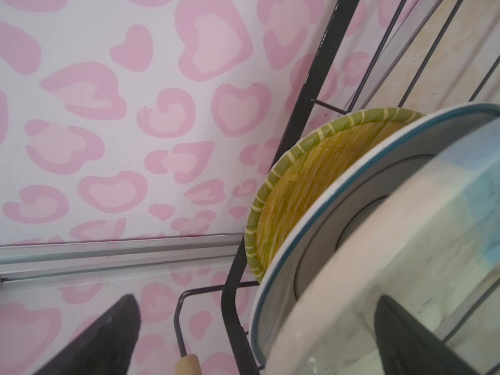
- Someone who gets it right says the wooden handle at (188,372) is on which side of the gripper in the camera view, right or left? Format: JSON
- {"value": "left"}
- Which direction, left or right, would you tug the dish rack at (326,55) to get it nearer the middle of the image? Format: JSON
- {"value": "left"}
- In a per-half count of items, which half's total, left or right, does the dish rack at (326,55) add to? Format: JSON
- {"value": "right"}
